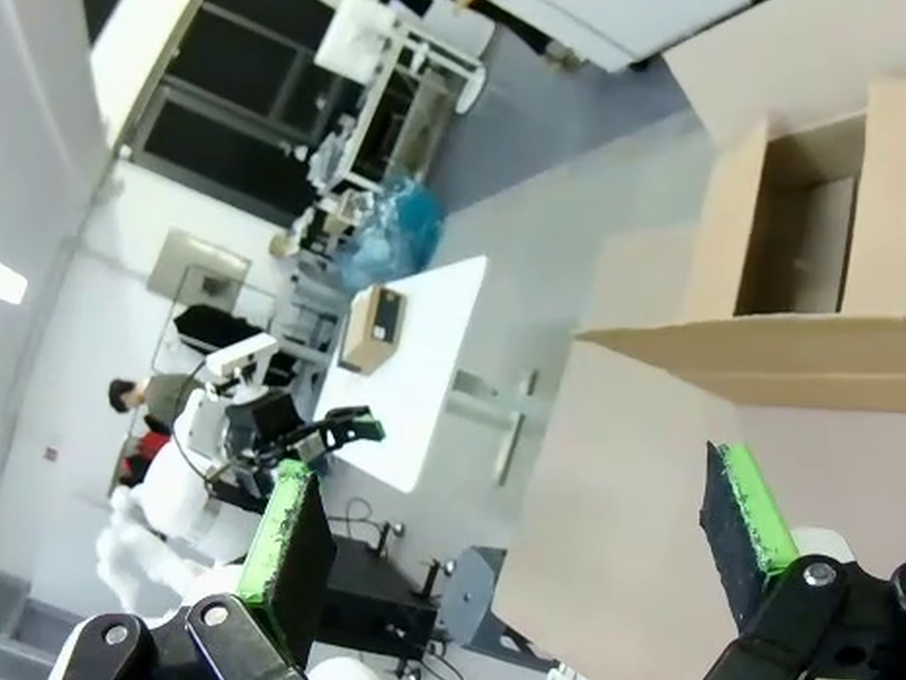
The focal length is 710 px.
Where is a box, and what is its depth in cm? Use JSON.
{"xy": [373, 330], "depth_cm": 197.2}
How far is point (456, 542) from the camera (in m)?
2.868
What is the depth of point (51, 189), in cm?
388.5
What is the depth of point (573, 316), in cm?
275.1
